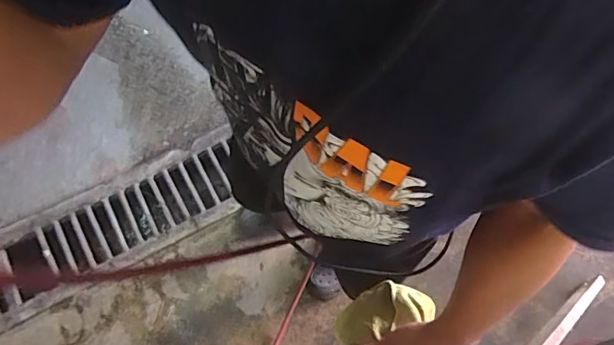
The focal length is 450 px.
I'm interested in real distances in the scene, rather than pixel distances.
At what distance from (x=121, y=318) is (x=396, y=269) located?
1.043 metres

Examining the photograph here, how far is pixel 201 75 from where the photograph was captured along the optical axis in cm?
166.2

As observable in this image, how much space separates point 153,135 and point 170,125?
0.068 meters

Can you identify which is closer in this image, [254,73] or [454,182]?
[454,182]

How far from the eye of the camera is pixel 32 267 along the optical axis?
58.54 inches

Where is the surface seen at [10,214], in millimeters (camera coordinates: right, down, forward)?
(-921, 136, 1550)

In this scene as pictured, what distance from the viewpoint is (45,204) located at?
155.3 centimetres

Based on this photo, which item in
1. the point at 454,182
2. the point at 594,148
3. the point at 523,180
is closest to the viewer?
the point at 594,148

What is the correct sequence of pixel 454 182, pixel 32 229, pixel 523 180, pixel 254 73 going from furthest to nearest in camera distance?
pixel 32 229
pixel 254 73
pixel 454 182
pixel 523 180

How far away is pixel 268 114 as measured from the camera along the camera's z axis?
1.163 ft

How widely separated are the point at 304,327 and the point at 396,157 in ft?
3.689

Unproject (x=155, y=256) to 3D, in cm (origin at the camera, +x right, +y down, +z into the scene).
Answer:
(-45.6, 26.1, 145.2)

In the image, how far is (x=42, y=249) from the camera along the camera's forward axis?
150.6 cm

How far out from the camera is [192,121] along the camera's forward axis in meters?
1.600

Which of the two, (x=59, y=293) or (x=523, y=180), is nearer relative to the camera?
(x=523, y=180)

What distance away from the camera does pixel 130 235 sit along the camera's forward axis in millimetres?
1511

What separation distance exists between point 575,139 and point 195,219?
1382mm

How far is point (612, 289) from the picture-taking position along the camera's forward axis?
1264 mm

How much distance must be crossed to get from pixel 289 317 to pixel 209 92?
0.818 meters

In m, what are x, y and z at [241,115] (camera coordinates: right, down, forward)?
(-0.053, -0.047, 0.397)

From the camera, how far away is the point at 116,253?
4.883ft

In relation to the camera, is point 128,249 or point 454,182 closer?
point 454,182

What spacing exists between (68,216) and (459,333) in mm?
1406
